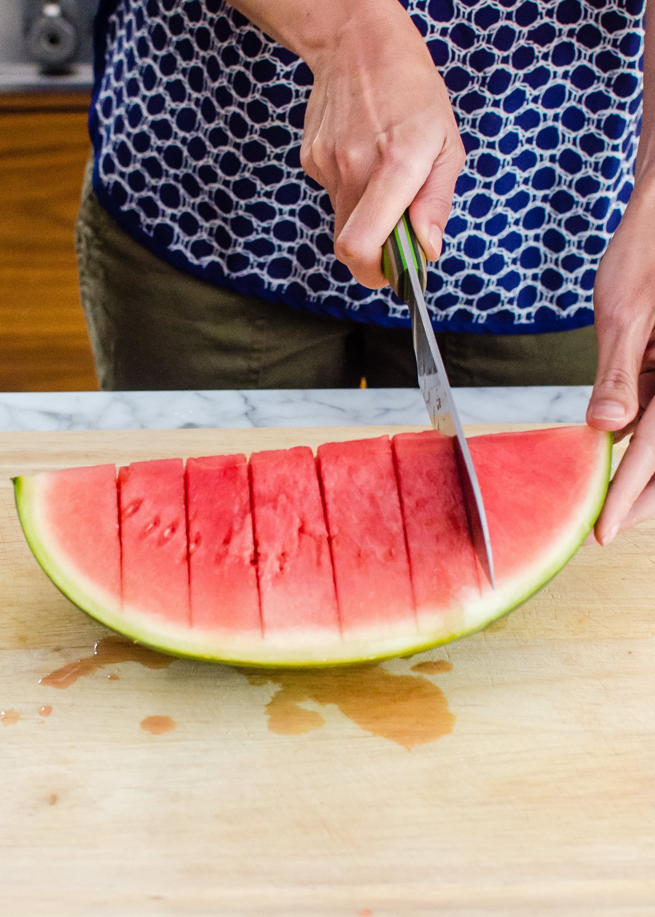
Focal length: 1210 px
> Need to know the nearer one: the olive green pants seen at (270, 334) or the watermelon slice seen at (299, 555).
watermelon slice
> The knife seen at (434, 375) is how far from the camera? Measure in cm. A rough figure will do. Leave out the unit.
61
